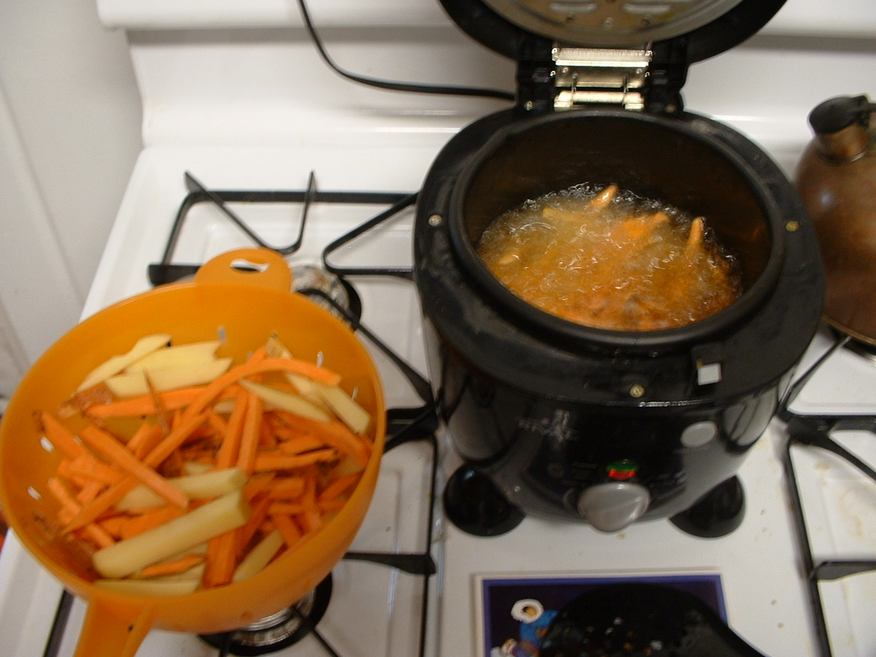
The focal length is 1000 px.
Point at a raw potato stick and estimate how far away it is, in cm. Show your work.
Position in the image: (172, 536)
Endpoints: (97, 569), (248, 504)
Size in the image = sqrt((248 - 97)**2 + (569 - 504)**2) = 164 px
True size ~ 9.1 cm
Depth = focal length * true size / size in the image = 1000 * 9.1 / 164 = 55.5 cm
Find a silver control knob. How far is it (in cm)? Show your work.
Position in the image: (613, 504)
Endpoints: (578, 510), (650, 498)
Size in the image = sqrt((650 - 578)**2 + (510 - 498)**2) = 73 px
True size ~ 3.9 cm
Depth = focal length * true size / size in the image = 1000 * 3.9 / 73 = 53.4 cm
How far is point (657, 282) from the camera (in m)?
0.574
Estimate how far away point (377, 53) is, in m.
0.760
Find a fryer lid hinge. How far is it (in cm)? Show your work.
Position in the image: (600, 76)
Endpoints: (554, 77), (648, 75)
Size in the image = sqrt((648 - 554)**2 + (77 - 75)**2) = 94 px
True size ~ 6.0 cm
Depth = focal length * true size / size in the image = 1000 * 6.0 / 94 = 63.8 cm
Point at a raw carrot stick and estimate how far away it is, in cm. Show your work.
Position in the image: (261, 369)
Endpoints: (186, 409), (338, 374)
Size in the image = sqrt((338 - 186)**2 + (409 - 374)**2) = 156 px
True size ~ 9.7 cm
Depth = focal length * true size / size in the image = 1000 * 9.7 / 156 = 62.2 cm
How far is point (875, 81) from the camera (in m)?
0.758
